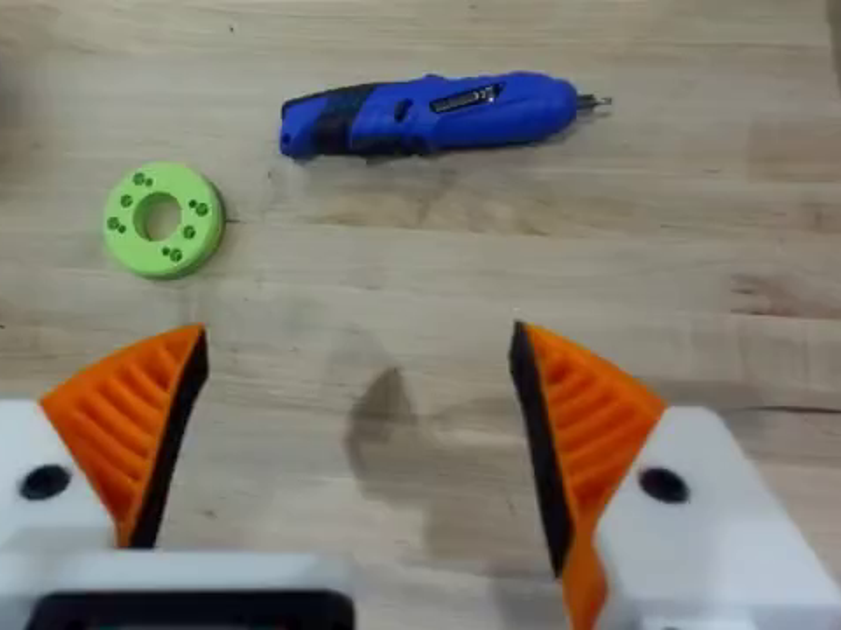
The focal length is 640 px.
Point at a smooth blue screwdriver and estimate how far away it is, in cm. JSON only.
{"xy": [430, 116], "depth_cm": 43.2}
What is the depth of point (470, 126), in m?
0.43
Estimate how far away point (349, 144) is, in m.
0.45
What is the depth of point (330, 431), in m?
0.44
